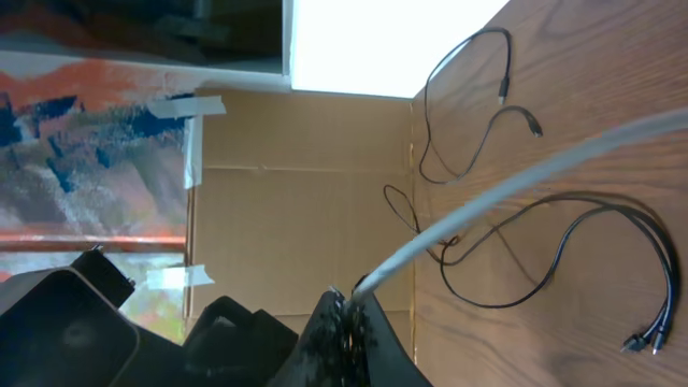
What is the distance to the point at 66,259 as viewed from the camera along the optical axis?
836mm

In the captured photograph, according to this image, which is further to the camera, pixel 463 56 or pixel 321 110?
pixel 321 110

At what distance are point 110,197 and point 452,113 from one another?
0.848 meters

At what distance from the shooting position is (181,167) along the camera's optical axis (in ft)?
2.947

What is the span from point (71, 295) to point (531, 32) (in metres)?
0.619

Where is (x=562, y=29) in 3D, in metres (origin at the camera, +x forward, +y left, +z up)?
(0.463, -0.298, 0.218)

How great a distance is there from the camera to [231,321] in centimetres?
16.7

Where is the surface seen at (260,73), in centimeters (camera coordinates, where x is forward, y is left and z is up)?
(94.4, 21.7, 32.0)

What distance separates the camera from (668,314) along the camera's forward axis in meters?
0.326

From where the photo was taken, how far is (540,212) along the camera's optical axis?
0.498 metres

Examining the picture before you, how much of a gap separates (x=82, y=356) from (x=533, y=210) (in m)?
0.543

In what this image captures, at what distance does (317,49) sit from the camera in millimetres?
769

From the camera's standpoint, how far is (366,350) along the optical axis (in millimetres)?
62

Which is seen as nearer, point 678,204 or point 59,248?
point 678,204

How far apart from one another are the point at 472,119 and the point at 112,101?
87.2 centimetres

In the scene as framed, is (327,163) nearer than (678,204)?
No

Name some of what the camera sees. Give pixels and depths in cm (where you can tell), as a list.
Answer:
- cable [514, 186]
- cardboard panel [301, 204]: 93.8 cm

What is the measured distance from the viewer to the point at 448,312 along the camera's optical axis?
0.764 m
